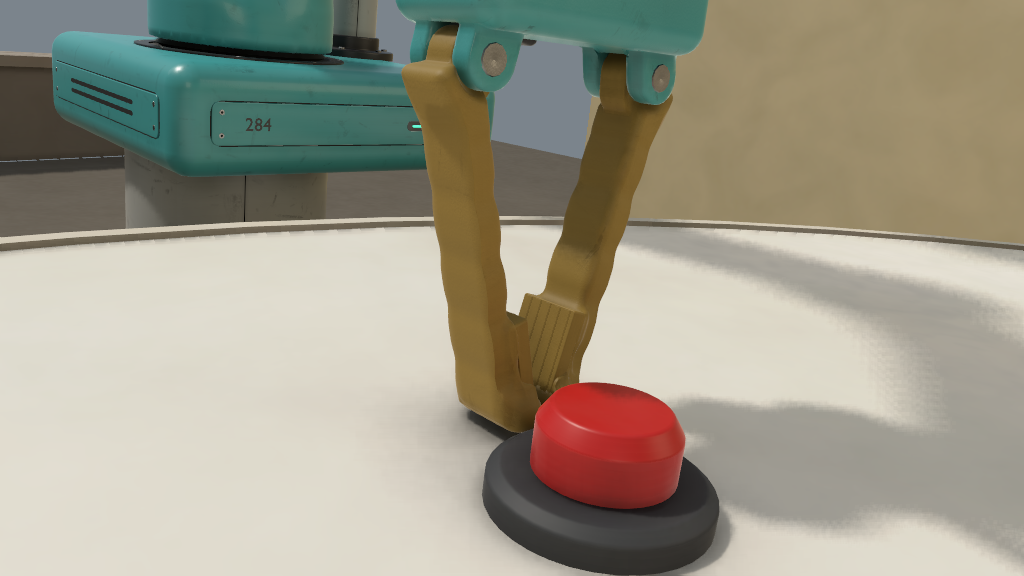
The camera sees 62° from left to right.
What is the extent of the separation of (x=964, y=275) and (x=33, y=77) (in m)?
4.503

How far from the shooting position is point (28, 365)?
0.995ft

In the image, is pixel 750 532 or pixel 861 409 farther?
pixel 861 409

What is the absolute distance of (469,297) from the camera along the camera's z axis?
0.270 meters

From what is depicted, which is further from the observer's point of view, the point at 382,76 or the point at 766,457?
the point at 382,76

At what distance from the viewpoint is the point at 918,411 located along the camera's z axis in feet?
1.170

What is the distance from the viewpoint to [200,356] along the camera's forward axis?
328 millimetres

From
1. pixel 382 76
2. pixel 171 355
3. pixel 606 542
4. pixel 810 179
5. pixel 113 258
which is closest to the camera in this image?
pixel 606 542

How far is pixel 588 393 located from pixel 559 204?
443.1cm

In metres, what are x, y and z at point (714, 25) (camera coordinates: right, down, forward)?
(0.928, -1.203, 3.910)

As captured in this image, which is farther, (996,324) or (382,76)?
(382,76)

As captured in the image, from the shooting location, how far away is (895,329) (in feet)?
1.532

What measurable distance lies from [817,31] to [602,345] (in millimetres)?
3663

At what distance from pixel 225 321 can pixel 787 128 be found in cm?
374.6

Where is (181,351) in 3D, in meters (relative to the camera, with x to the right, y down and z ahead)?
(-0.128, 0.025, 0.330)

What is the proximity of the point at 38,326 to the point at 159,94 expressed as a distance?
28.6 cm

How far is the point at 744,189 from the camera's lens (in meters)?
3.953

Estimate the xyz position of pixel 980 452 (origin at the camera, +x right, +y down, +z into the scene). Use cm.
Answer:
(17.8, 6.2, 32.4)

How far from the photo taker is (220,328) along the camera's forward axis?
0.357 metres

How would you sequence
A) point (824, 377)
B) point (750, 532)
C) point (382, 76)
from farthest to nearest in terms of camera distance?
point (382, 76) > point (824, 377) > point (750, 532)

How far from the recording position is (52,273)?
399 millimetres

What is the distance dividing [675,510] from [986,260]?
559mm

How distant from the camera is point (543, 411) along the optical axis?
0.247 m
